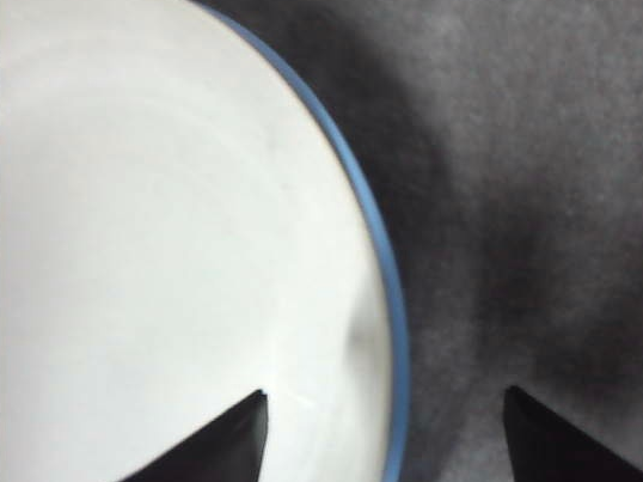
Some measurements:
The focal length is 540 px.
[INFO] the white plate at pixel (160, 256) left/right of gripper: left
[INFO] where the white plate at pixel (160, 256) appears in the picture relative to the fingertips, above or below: above
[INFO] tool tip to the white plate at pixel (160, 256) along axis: 5.0 centimetres
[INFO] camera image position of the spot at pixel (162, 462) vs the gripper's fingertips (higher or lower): lower
